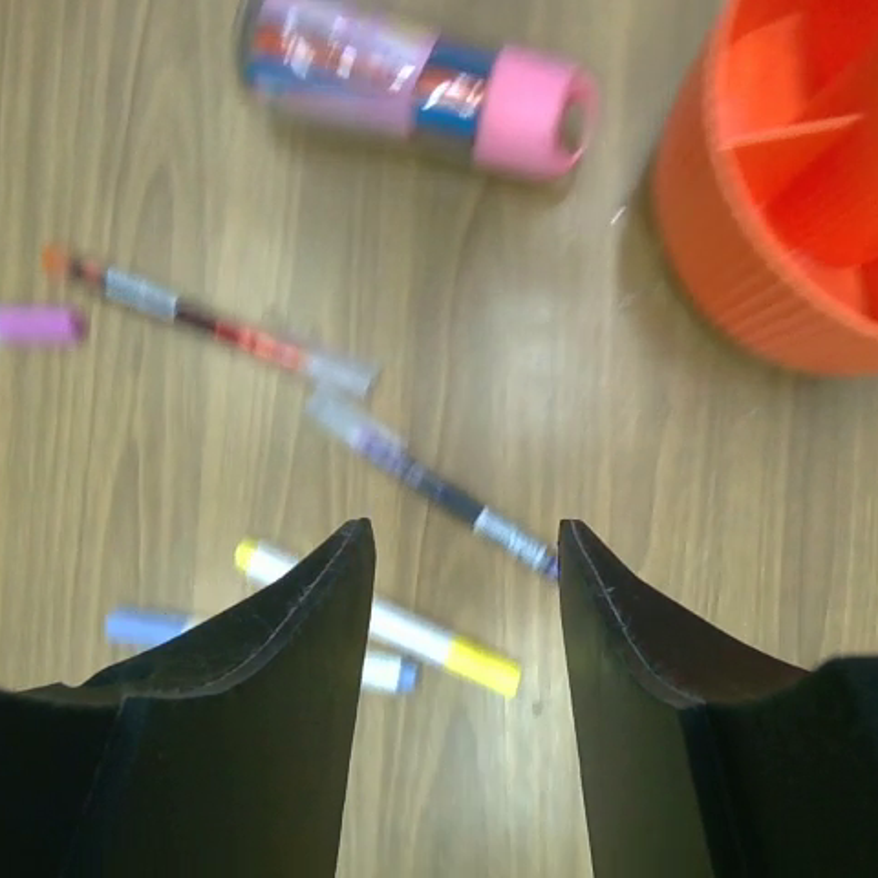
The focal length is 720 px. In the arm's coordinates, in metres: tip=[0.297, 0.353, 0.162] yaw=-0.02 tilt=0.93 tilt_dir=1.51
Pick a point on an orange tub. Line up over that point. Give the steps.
Orange tub: pixel (844, 138)
Spot straight below the gripper: (459, 514)
Offset right in the picture ≈ 0.117 m
Offset up in the picture ≈ 0.115 m
Picture right, in the arm's axes = (cos(yaw), sin(yaw)) = (cos(-0.02), sin(-0.02)) = (1.000, -0.020)
Picture up, in the arm's axes = (-sin(yaw), cos(yaw)) = (0.020, 1.000)
Move = offset right * picture right + offset up * picture up = 0.117 * (1.000, -0.020) + 0.115 * (0.020, 1.000) = (0.119, 0.113) m
New position = tip + move = (0.297, 0.353) + (0.119, 0.113) = (0.416, 0.466) m
Distance to move = sqrt(0.119^2 + 0.113^2) = 0.164 m
Lined up already (within 0.02 m)? 0.164 >= 0.02, so no
